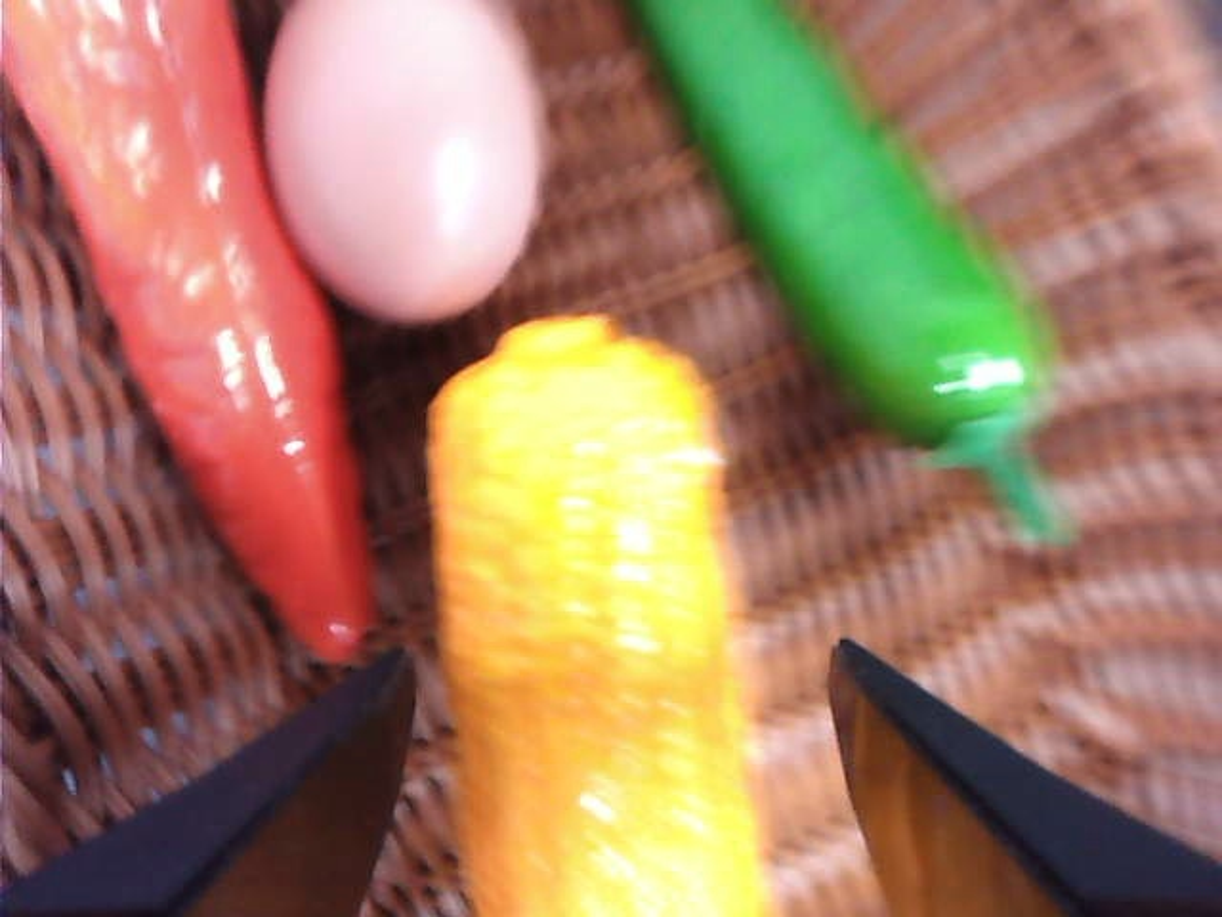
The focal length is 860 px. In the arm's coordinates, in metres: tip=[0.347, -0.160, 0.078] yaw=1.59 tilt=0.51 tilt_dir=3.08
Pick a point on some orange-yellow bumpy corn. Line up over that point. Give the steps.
Orange-yellow bumpy corn: pixel (594, 633)
Going straight down, the gripper lands at: (632, 668)
Offset right in the picture ≈ -0.006 m
Offset up in the picture ≈ 0.005 m
Picture right, in the arm's axes = (cos(yaw), sin(yaw)) = (cos(1.59), sin(1.59)) = (-0.019, 1.000)
Picture up, in the arm's axes = (-sin(yaw), cos(yaw)) = (-1.000, -0.019)
Move = offset right × picture right + offset up × picture up = -0.006 × (-0.019, 1.000) + 0.005 × (-1.000, -0.019) = (-0.005, -0.006) m
Goal = tip + move = (0.347, -0.160) + (-0.005, -0.006) = (0.342, -0.166) m
Length of the move = √((-0.005)² + (-0.006)²) = 0.008 m
Lined up already (within 0.02 m)? 0.008 < 0.02, so yes
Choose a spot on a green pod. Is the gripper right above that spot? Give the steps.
Green pod: pixel (860, 251)
Going straight down, the gripper lands at: (632, 668)
Offset right in the picture ≈ 0.038 m
Offset up in the picture ≈ 0.065 m
Picture right, in the arm's axes = (cos(yaw), sin(yaw)) = (cos(1.59), sin(1.59)) = (-0.019, 1.000)
Picture up, in the arm's axes = (-sin(yaw), cos(yaw)) = (-1.000, -0.019)
Move = offset right × picture right + offset up × picture up = 0.038 × (-0.019, 1.000) + 0.065 × (-1.000, -0.019) = (-0.066, 0.037) m
Goal = tip + move = (0.347, -0.160) + (-0.066, 0.037) = (0.281, -0.123) m
Length of the move = √((-0.066)² + 0.037²) = 0.076 m
Lined up (within 0.02 m)? 0.076 ≥ 0.02, so no
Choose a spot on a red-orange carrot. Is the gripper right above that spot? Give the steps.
Red-orange carrot: pixel (212, 287)
Going straight down, the gripper lands at: (632, 668)
Offset right in the picture ≈ -0.063 m
Offset up in the picture ≈ 0.056 m
Picture right, in the arm's axes = (cos(yaw), sin(yaw)) = (cos(1.59), sin(1.59)) = (-0.019, 1.000)
Picture up, in the arm's axes = (-sin(yaw), cos(yaw)) = (-1.000, -0.019)
Move = offset right × picture right + offset up × picture up = -0.063 × (-0.019, 1.000) + 0.056 × (-1.000, -0.019) = (-0.055, -0.064) m
Goal = tip + move = (0.347, -0.160) + (-0.055, -0.064) = (0.292, -0.224) m
Length of the move = √((-0.055)² + (-0.064)²) = 0.084 m
Lined up (within 0.02 m)? 0.084 ≥ 0.02, so no
